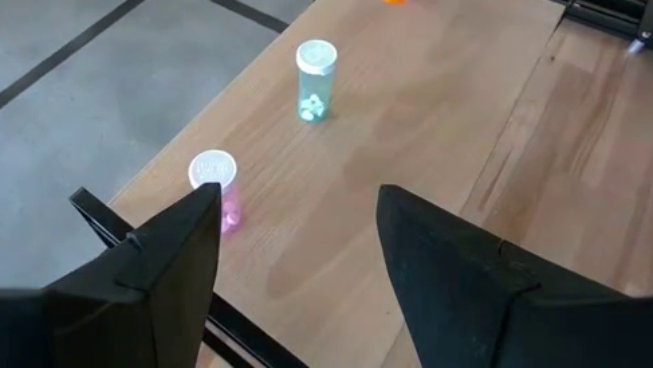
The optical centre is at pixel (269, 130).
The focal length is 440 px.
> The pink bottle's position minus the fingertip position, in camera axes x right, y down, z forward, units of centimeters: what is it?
(-4.0, 0.0, 12.7)
